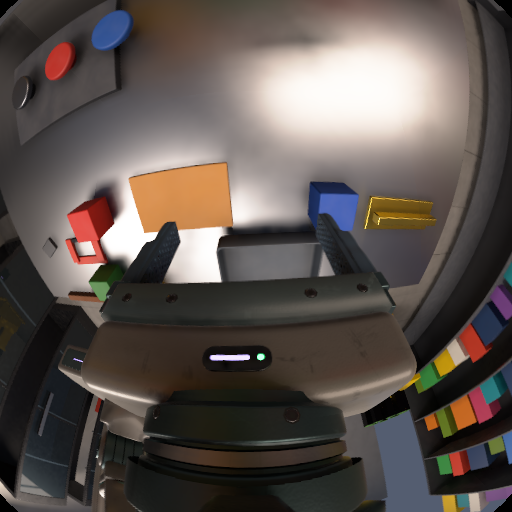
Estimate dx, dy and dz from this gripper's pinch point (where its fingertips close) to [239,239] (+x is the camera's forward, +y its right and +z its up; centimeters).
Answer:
(12.8, -1.6, 0.0)

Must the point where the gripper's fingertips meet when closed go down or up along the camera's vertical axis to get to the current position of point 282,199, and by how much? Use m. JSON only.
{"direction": "up", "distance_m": 0.054}

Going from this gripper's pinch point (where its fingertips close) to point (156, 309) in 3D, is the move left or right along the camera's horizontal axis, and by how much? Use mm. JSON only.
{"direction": "left", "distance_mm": 28}

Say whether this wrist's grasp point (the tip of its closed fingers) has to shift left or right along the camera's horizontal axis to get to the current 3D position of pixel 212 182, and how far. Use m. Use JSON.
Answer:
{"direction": "left", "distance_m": 0.048}

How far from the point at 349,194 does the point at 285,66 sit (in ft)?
0.565

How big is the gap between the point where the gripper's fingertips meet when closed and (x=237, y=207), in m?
0.128

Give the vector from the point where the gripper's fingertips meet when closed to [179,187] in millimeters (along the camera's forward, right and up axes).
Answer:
(90, -92, 67)

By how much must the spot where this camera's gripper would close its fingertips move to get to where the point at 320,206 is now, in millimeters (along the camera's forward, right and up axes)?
(67, 81, 34)

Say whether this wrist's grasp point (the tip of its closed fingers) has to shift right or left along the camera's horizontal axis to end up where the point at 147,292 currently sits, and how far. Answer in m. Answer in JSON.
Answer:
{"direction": "left", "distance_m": 0.036}

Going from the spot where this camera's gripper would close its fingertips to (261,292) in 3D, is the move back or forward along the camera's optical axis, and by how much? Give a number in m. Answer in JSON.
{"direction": "back", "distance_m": 0.089}

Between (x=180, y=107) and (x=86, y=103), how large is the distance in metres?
0.142

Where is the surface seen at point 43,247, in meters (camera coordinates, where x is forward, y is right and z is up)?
(0.289, -0.460, 0.018)

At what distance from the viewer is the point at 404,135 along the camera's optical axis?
8.37 inches

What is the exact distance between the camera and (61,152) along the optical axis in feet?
0.661

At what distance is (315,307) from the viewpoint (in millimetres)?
67

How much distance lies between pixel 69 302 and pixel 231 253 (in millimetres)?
2385

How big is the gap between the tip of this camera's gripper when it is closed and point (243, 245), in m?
0.116

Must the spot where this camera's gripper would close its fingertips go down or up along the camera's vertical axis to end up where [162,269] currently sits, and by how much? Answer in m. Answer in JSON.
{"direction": "down", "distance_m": 0.031}

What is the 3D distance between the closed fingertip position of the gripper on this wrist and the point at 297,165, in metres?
0.140

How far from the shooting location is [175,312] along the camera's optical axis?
0.067 m
